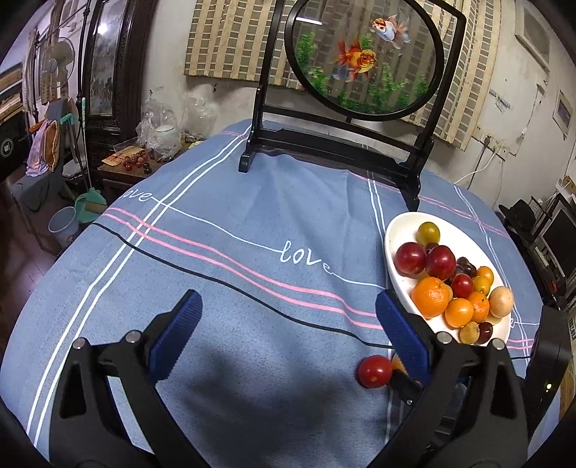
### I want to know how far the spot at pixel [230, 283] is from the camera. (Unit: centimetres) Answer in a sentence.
The spot at pixel [230, 283] is at a depth of 19.9 centimetres.

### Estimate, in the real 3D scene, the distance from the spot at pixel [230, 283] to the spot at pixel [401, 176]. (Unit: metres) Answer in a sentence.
Measured in 3D, the distance from the spot at pixel [230, 283] to the spot at pixel [401, 176] is 0.407 metres.

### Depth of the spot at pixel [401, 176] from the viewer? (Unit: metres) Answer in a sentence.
The spot at pixel [401, 176] sits 0.423 metres from the camera.

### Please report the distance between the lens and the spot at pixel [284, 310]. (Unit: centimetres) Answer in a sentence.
The distance from the camera to the spot at pixel [284, 310] is 19.6 centimetres.

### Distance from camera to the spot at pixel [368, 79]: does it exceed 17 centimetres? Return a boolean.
true

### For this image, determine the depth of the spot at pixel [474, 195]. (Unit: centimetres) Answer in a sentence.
The spot at pixel [474, 195] is at a depth of 53.1 centimetres.

